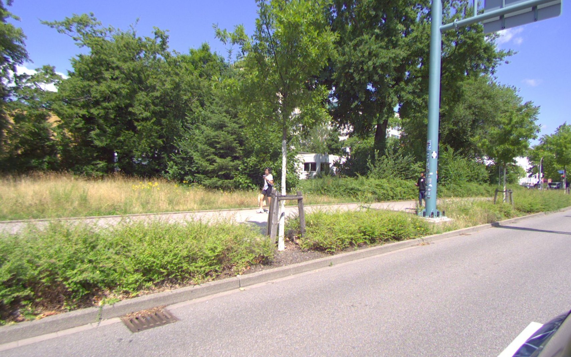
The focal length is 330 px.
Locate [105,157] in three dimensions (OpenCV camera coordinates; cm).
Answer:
(-1152, -130, 2058)

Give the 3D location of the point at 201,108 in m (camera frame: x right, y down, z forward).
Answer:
(-5.67, -4.55, 22.13)

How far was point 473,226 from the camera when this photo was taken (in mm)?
10680

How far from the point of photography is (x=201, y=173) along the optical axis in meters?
21.0

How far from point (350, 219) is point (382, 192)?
1191 cm

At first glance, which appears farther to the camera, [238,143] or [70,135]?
[70,135]

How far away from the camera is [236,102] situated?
667cm

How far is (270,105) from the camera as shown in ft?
21.3

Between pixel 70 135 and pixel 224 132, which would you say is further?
pixel 70 135

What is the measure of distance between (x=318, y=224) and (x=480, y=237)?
16.7ft

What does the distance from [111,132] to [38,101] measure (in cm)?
399

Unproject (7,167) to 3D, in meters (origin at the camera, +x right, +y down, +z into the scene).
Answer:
(-15.38, -0.56, 17.55)

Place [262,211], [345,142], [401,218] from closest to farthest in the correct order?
[401,218] → [262,211] → [345,142]

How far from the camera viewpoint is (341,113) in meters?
28.9

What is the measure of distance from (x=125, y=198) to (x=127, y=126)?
41.6 ft

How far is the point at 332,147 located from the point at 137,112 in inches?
1774

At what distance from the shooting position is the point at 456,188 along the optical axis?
25.9m

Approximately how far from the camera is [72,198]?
1037 cm

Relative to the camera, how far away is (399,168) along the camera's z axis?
22664 mm

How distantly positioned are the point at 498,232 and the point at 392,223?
180 inches

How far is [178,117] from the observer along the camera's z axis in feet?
72.1

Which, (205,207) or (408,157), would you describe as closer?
(205,207)

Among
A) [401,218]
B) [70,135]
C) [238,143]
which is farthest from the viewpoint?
[70,135]
